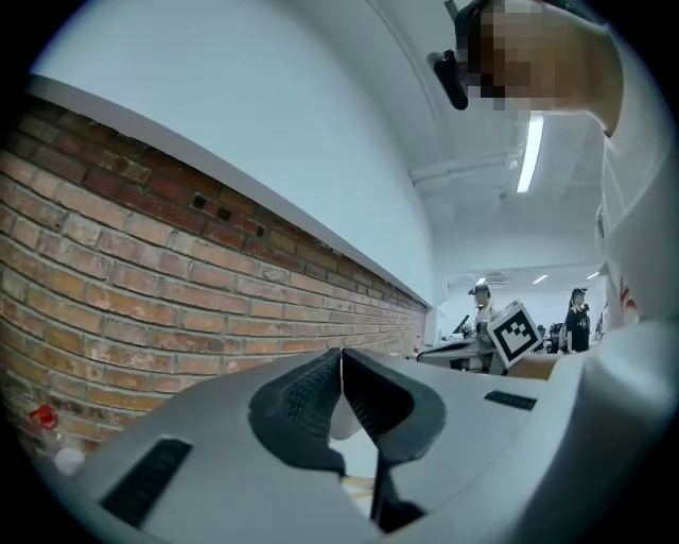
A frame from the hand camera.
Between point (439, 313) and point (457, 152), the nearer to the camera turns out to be point (457, 152).
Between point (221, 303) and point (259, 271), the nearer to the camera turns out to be point (221, 303).
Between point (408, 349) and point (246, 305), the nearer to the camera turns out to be point (246, 305).
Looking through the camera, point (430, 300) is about 7.4 feet away.
